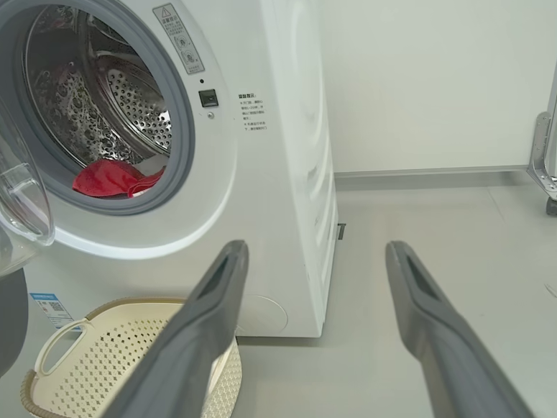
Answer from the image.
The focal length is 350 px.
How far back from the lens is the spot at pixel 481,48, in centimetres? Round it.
About 85 cm
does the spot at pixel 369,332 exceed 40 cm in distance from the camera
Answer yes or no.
Yes
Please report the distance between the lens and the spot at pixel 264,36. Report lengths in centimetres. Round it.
About 41 cm
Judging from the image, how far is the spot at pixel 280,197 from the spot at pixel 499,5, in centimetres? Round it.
About 74 cm
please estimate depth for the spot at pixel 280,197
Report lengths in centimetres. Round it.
About 49 cm
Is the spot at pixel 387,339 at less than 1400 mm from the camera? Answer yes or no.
Yes
